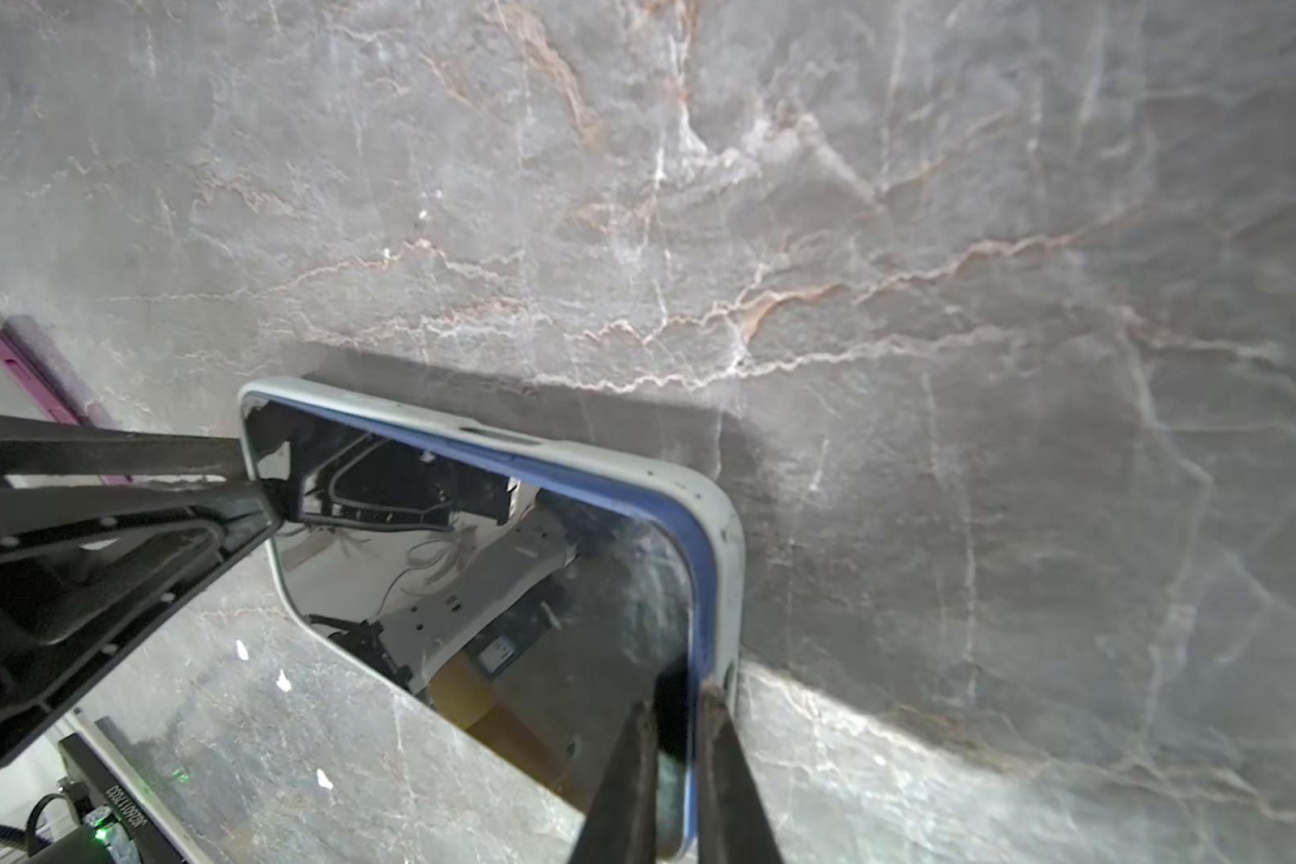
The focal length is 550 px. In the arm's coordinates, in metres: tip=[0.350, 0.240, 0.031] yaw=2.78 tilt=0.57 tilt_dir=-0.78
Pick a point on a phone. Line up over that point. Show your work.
Phone: pixel (513, 571)
Spot straight below the gripper: (677, 717)
Offset right in the image ≈ -0.038 m
Offset up in the image ≈ 0.017 m
Image right, in the arm's axes = (cos(yaw), sin(yaw)) = (cos(2.78), sin(2.78)) = (-0.935, 0.354)
Image up, in the arm's axes = (-sin(yaw), cos(yaw)) = (-0.354, -0.935)
Move = offset right * image right + offset up * image up = -0.038 * (-0.935, 0.354) + 0.017 * (-0.354, -0.935) = (0.030, -0.029) m
Goal = tip + move = (0.350, 0.240) + (0.030, -0.029) = (0.380, 0.211) m
Length of the move = sqrt(0.030^2 + (-0.029)^2) = 0.042 m
Lined up to begin with (within 0.02 m)? 0.042 >= 0.02, so no
